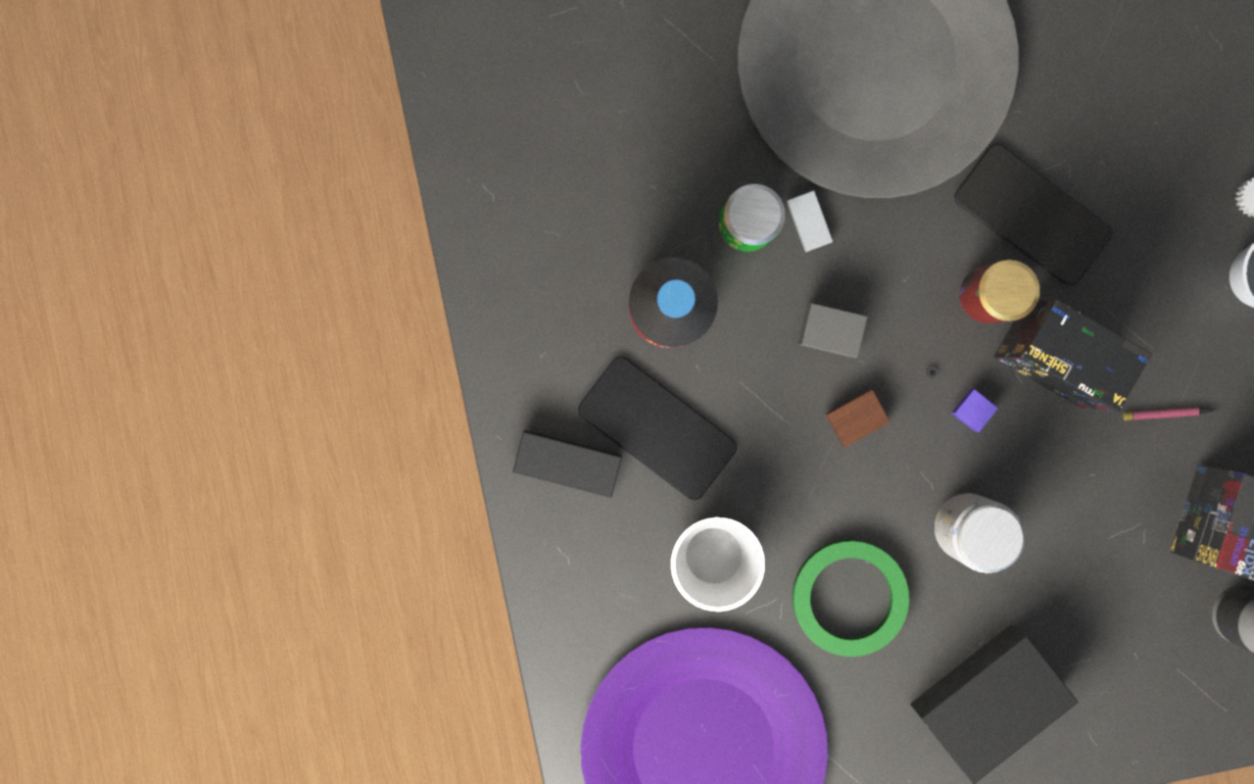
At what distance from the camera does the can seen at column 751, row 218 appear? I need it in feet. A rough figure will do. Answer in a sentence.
The range from the camera to the can seen at column 751, row 218 is 7 feet.
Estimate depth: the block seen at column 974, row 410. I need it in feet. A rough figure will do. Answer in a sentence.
The block seen at column 974, row 410 has a depth from the camera of 7 feet.
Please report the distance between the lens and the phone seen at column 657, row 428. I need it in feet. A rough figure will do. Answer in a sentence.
The distance between the lens and the phone seen at column 657, row 428 is 7 feet.
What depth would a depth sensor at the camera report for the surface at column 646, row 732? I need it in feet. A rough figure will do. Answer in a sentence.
By my estimate, the surface at column 646, row 732 is 7 feet from the camera.
